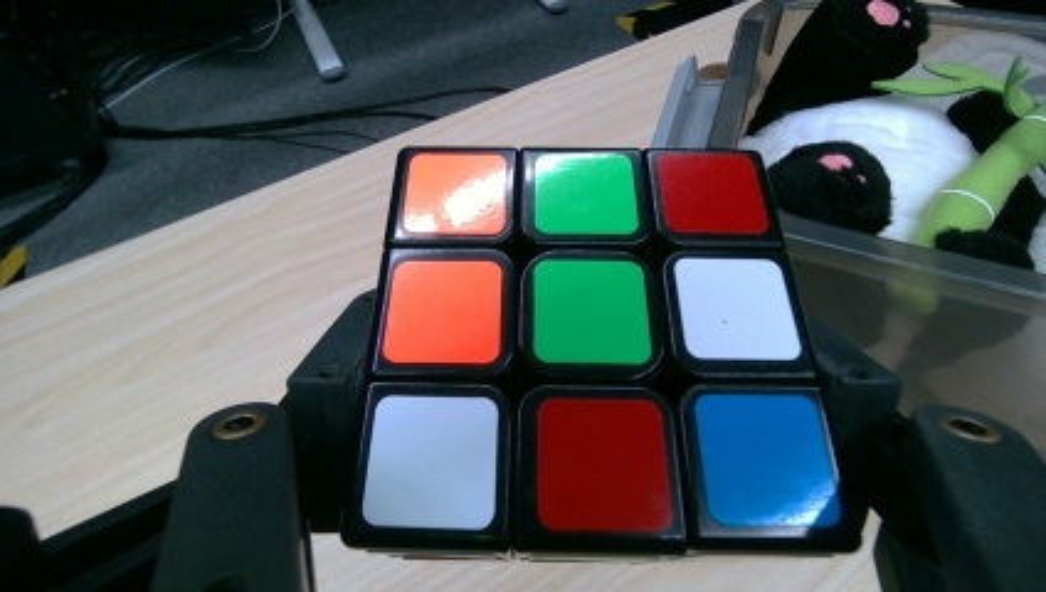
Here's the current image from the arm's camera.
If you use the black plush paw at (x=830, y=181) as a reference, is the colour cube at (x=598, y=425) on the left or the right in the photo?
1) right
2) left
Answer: 2) left
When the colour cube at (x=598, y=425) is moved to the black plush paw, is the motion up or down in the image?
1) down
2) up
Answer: 2) up
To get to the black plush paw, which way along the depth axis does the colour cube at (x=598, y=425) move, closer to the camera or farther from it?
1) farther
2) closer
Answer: 1) farther
